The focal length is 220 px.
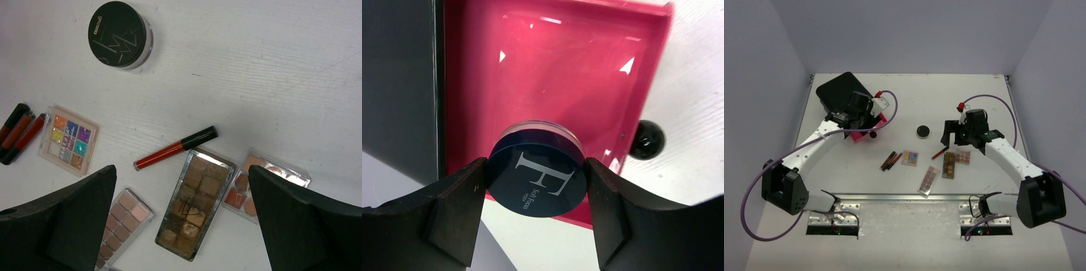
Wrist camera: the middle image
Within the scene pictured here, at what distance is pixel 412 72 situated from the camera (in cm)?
16.2

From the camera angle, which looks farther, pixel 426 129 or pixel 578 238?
pixel 578 238

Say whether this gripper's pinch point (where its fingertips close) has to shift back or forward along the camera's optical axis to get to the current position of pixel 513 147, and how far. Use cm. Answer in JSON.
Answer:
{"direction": "back", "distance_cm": 2.8}

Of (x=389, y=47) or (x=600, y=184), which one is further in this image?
(x=389, y=47)

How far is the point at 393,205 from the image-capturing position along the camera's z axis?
7.0 cm

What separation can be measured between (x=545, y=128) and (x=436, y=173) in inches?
4.28

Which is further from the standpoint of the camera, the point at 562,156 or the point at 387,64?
the point at 387,64

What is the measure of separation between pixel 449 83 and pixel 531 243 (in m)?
0.354

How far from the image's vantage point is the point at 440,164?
179 millimetres

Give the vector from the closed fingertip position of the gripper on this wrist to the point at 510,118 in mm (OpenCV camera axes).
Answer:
(-37, -42, 134)

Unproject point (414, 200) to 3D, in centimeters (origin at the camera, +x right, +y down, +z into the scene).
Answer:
(-4.5, 2.2, 7.7)

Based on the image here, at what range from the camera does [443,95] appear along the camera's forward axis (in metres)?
0.162

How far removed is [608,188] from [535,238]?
1.187ft

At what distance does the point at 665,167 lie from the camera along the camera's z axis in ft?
0.888

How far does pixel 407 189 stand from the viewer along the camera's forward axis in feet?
1.465

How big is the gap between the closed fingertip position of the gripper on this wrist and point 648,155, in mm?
84

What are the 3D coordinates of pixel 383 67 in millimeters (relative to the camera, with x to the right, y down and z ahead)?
(-129, -58, 175)

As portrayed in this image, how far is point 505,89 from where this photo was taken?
27.2cm

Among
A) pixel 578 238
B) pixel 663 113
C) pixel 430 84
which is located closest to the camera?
pixel 430 84

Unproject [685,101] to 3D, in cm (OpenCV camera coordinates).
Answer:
(15.6, -4.1, 24.2)

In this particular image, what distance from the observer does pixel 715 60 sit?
22.1 centimetres

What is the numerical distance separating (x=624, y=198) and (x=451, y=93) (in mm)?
156

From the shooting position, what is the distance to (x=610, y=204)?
8.9cm

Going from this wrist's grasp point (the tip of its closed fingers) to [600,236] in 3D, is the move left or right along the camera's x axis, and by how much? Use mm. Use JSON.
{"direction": "right", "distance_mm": 33}

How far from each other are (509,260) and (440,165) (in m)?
0.376

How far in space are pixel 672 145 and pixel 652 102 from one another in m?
0.056

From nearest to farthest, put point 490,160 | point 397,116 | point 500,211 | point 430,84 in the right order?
point 490,160 → point 430,84 → point 397,116 → point 500,211
